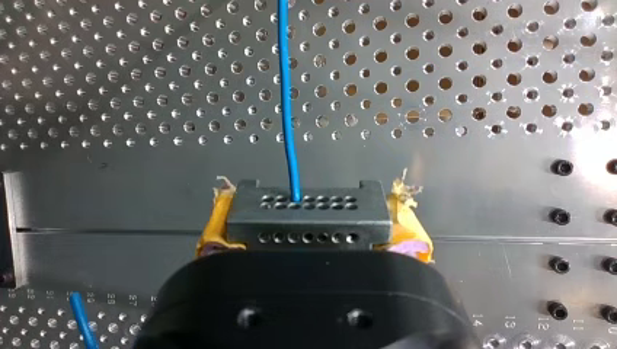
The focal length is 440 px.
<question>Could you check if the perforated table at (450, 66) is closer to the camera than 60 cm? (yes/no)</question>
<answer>Yes</answer>
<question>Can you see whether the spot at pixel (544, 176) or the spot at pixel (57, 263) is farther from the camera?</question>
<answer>spot at pixel (57, 263)</answer>
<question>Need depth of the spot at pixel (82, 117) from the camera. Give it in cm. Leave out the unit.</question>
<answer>34.1</answer>
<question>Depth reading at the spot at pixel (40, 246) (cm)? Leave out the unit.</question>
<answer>36.4</answer>
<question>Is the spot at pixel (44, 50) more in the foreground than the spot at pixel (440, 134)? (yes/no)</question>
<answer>No</answer>
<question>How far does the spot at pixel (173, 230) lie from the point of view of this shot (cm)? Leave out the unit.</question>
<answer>33.4</answer>
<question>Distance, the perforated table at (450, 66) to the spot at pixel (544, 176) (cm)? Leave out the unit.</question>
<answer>8.9</answer>
